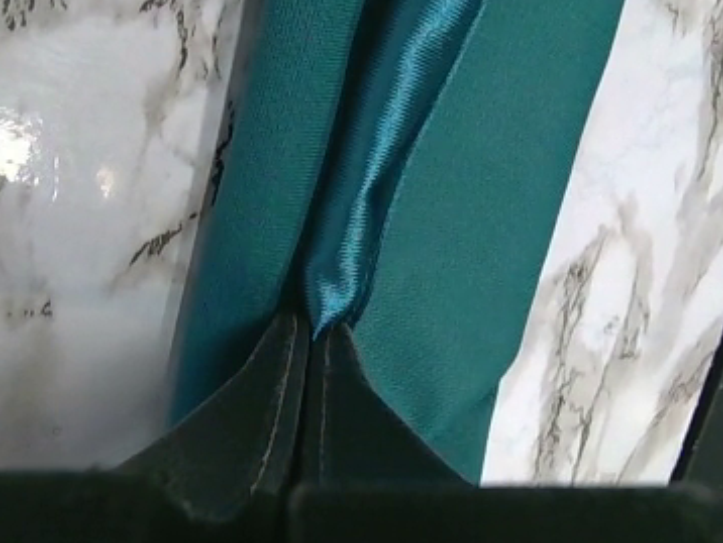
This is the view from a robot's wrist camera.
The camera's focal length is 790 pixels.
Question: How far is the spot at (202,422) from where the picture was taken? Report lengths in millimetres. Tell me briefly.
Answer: About 94 mm.

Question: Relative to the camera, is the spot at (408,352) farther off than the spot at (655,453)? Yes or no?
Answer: no

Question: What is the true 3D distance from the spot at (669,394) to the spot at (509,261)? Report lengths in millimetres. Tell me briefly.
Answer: The distance is about 138 mm.

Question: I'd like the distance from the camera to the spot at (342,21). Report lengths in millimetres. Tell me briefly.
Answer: 127 mm or so.

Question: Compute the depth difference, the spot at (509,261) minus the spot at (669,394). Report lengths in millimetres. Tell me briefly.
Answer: Depth difference is -105 mm.

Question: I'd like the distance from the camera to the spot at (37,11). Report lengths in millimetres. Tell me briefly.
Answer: The depth is 107 mm.

